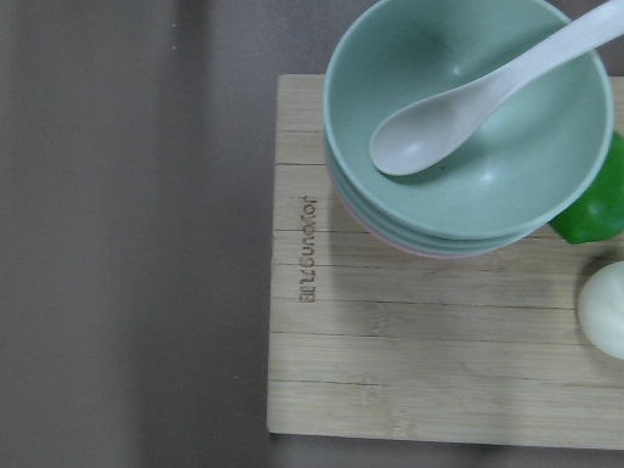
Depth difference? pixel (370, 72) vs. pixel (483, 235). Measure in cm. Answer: 4.9
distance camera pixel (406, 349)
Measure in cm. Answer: 35.9
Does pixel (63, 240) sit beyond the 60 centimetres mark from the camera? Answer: Nope.
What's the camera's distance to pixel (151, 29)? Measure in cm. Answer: 40.9
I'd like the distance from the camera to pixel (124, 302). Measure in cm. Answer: 38.4
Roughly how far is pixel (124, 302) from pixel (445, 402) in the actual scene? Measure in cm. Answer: 22.4
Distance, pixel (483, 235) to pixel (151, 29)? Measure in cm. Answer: 28.9
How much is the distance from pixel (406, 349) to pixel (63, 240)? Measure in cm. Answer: 24.8
